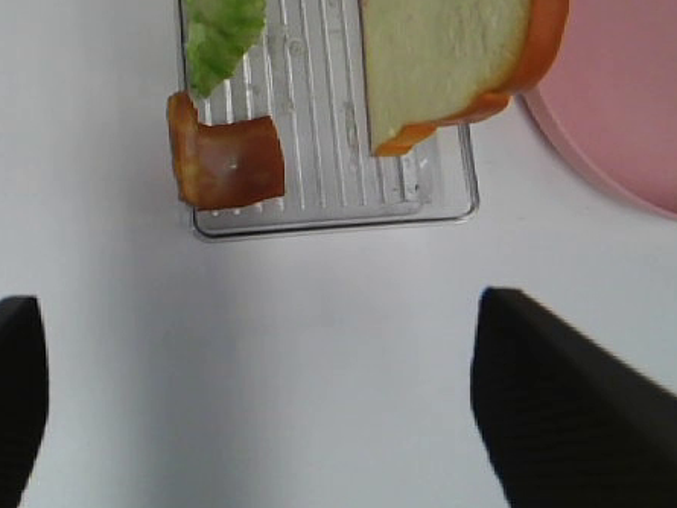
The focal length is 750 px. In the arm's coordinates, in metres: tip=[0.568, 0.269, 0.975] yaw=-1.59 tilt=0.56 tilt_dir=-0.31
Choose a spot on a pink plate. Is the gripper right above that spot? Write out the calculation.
Pink plate: at (656, 44)
Spot straight below the gripper: (153, 300)
Offset right in the image ≈ 0.279 m
Offset up in the image ≈ 0.147 m
Image right, in the arm's axes = (cos(yaw), sin(yaw)) = (cos(-1.59), sin(-1.59)) = (-0.019, -1.000)
Image up, in the arm's axes = (-sin(yaw), cos(yaw)) = (1.000, -0.019)
Move = offset right × image right + offset up × image up = 0.279 × (-0.019, -1.000) + 0.147 × (1.000, -0.019) = (0.142, -0.282) m
Goal = tip + move = (0.568, 0.269) + (0.142, -0.282) = (0.710, -0.013) m
Length of the move = √(0.142² + (-0.282)²) = 0.316 m
Lined up (within 0.02 m)? 0.316 ≥ 0.02, so no
